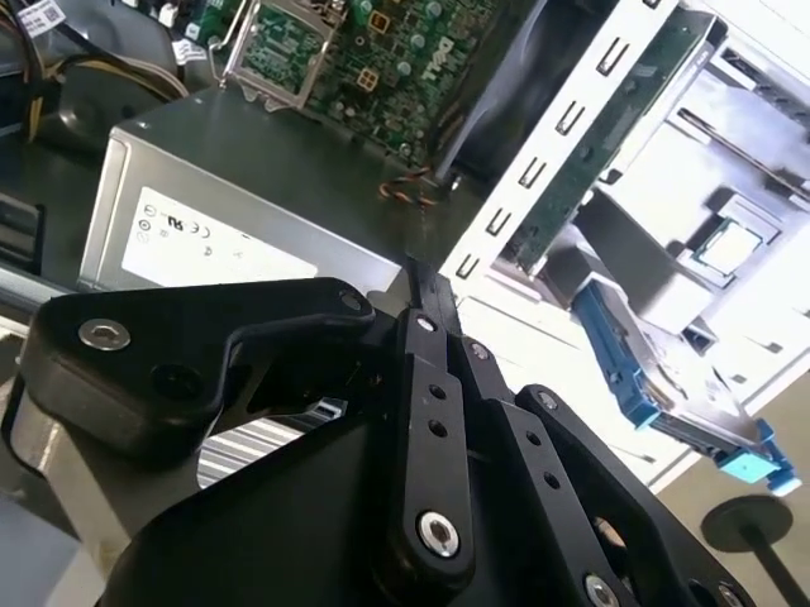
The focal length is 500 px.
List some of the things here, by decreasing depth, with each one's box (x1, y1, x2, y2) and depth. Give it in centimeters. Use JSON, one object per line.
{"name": "green circuit board", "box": [243, 0, 499, 166], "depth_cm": 30.9}
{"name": "green circuit board", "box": [505, 8, 715, 272], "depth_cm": 25.4}
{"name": "silver power supply unit", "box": [80, 89, 482, 292], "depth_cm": 20.3}

